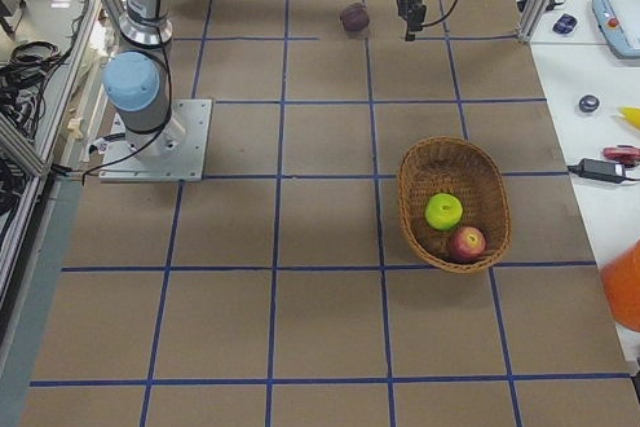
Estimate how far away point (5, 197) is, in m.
1.874
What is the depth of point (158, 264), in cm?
107.0
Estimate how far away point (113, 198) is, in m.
1.154
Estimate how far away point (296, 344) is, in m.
0.982
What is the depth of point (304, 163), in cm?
120.2
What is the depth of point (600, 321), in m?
1.000
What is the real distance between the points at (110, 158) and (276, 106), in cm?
44.3
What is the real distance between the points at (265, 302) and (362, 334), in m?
0.217
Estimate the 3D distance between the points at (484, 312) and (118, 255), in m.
0.818
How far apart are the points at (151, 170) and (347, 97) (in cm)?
54.6
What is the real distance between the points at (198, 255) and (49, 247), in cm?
123.5
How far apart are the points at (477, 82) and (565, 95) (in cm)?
29.1
